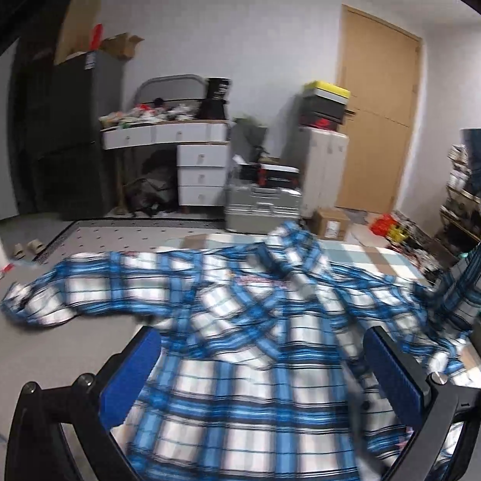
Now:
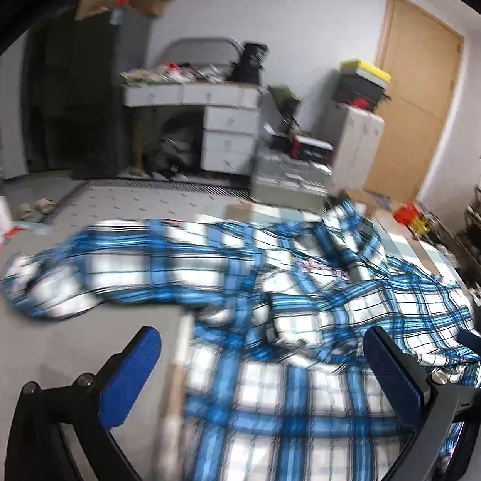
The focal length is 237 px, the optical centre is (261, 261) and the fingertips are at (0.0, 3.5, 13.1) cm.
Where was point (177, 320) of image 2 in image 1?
[133, 327]
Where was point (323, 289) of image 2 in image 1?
[258, 298]
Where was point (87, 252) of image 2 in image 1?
[64, 277]
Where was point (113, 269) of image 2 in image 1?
[84, 288]
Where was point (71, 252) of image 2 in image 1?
[53, 277]
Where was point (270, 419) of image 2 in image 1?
[202, 407]
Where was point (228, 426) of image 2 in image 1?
[166, 410]
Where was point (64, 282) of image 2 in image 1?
[50, 299]
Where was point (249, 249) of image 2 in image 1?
[192, 270]
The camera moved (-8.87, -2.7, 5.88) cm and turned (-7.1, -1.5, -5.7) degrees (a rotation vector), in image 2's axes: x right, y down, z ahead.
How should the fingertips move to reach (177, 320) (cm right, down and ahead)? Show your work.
Same point in image 1: (133, 327)
Lens distortion: too large to triangulate
Depth ≈ 23.0 cm
Right of the camera ≈ -8.7 cm
Down from the camera ≈ 6.2 cm
From the fingertips = (right, down, depth) − fingertips = (-8.7, 6.2, 23.0) − (0.0, 3.5, 13.1) = (-8.7, 2.7, 9.9) cm
Would closing now pinch that exact spot? no
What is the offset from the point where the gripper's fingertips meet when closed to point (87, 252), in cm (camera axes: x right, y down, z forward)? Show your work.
Same point in image 1: (64, 277)
Lens distortion: noticeable, but triangulation still works here
Corrected for the turn = (64, 277) rotated by (7.1, 1.5, 5.7) degrees = (74, 229)
Parallax in y = 229 − 252 = -23 px
Pixels from centre = 229 − 261 = -32 px
Depth = (focal length × move down − pixels from centre × move ahead) / parallax = (237 × (-2.7) − (-32) × 5.88) / (-23) = (-639.9 − (-188.16)) / (-23) = -451.74 / (-23) = 19.6 cm
Right of the camera ≈ -17.9 cm
Down from the camera ≈ -0.9 cm
From the fingertips = (right, down, depth) − fingertips = (-17.9, -0.9, 19.6) − (0.0, 3.5, 13.1) = (-17.9, -4.4, 6.5) cm
Would closing now pinch that exact spot? no
